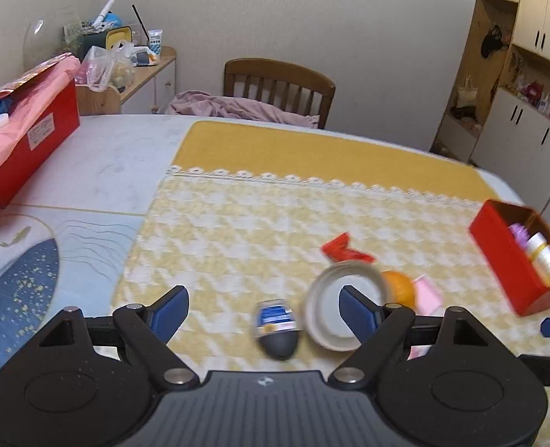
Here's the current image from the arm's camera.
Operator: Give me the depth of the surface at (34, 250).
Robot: Estimated at 256 mm.
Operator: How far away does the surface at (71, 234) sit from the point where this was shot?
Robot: 286 mm.
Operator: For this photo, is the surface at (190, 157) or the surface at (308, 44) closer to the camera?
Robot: It's the surface at (190, 157).
